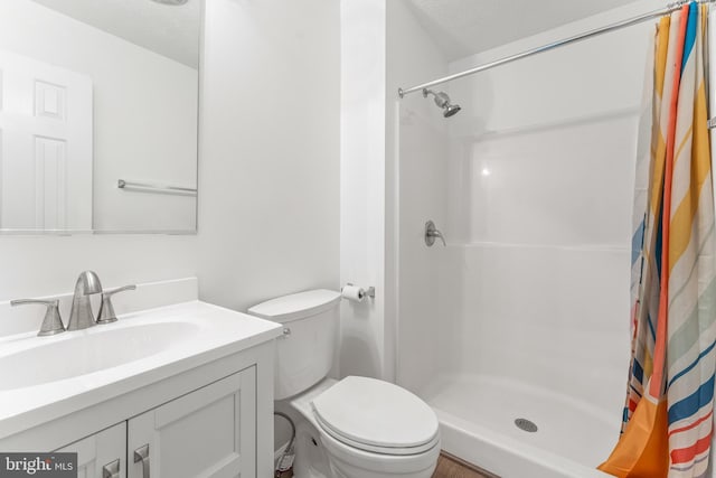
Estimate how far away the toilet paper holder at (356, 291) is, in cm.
157.9
